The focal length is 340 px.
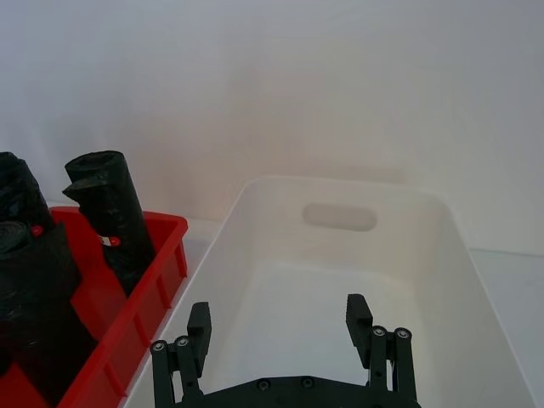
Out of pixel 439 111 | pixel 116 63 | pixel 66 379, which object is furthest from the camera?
pixel 116 63

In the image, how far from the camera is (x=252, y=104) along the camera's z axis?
0.382 m

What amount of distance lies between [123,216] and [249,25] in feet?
0.736

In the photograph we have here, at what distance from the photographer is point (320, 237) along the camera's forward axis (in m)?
0.374

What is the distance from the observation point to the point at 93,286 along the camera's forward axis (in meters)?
0.376

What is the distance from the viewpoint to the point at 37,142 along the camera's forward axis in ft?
1.559

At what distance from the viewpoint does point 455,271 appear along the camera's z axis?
26.2cm

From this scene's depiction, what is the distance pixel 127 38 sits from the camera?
1.211ft

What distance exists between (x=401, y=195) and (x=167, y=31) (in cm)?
29.8

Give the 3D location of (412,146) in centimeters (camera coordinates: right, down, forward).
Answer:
(15.7, -6.4, 37.0)

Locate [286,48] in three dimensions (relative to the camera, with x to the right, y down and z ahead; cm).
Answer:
(1.6, -16.0, 34.1)

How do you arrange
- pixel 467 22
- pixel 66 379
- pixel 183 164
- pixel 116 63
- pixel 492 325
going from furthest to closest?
pixel 183 164 > pixel 116 63 > pixel 467 22 > pixel 66 379 > pixel 492 325

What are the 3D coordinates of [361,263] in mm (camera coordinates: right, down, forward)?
(102, 67, 376)

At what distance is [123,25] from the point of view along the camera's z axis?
1.189 ft

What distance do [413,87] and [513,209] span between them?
19.2 cm

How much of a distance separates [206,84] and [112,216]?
184mm

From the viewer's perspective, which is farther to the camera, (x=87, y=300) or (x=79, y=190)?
(x=87, y=300)

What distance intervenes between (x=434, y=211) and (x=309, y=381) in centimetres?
24.8

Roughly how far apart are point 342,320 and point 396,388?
0.216 meters

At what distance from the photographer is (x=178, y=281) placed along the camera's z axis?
372 mm

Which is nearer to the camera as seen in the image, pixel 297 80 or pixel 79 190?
pixel 79 190

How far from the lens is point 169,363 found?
0.436 feet

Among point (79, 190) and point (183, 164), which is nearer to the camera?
point (79, 190)
